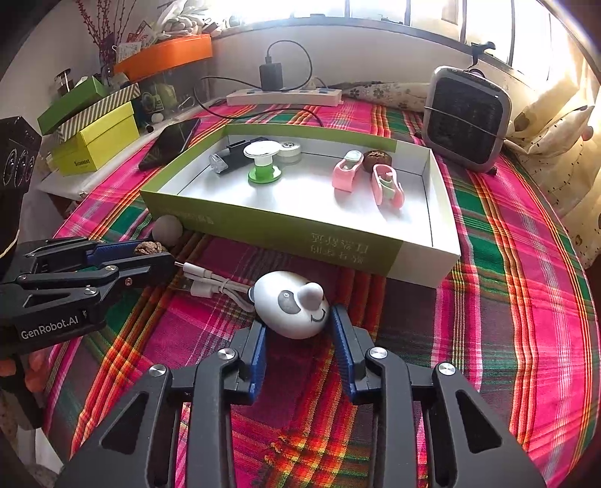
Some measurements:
[request] Please tell me whether the spot at pixel column 125, row 371 or the spot at pixel column 334, row 158 is farther from the camera.
[reply] spot at pixel column 334, row 158
[request] What's the z-distance of the spot at pixel column 304, row 142 from the camera? Report lengths in inches. Leave out the unit.
[reply] 9.3
[request] Can you tell me which is farther away, the spot at pixel column 248, row 137 or the spot at pixel column 414, row 126?
[reply] spot at pixel column 414, row 126
[request] The spot at pixel column 433, row 206 or the spot at pixel column 315, row 419, which one's closer?
[reply] spot at pixel column 315, row 419
[request] How far from the spot at pixel column 334, row 158 is the spot at pixel column 248, row 137? Report lengths in inches. Leave out the unit.
[reply] 4.3
